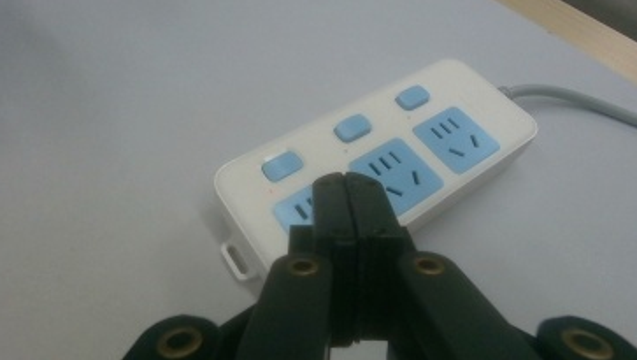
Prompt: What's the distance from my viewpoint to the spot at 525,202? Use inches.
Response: 8.5 inches

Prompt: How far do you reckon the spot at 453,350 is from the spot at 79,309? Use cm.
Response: 16.9 centimetres

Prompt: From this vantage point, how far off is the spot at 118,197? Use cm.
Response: 19.5 centimetres

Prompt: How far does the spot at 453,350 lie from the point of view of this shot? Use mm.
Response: 52 millimetres

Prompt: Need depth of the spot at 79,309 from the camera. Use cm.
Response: 16.4 centimetres

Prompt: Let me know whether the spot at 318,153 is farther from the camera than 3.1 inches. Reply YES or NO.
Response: YES

